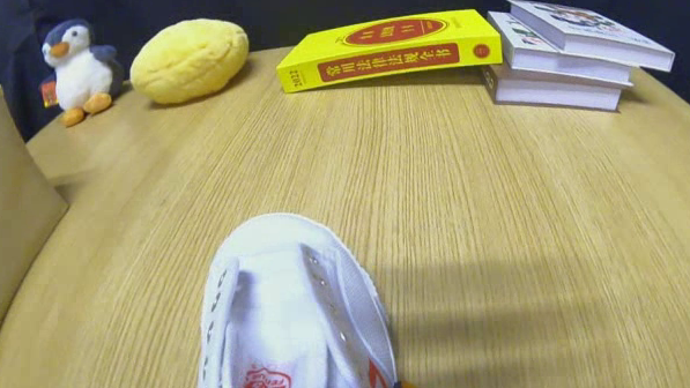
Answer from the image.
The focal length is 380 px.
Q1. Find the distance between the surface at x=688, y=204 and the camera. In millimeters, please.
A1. 220 mm

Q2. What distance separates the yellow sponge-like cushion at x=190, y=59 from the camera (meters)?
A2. 0.434 m

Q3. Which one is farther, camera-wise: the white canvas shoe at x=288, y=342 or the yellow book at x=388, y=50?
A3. the yellow book

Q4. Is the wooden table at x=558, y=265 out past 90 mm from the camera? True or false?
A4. true

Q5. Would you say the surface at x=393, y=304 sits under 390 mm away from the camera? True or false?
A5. true

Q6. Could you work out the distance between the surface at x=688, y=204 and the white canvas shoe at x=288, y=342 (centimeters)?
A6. 32.4 cm

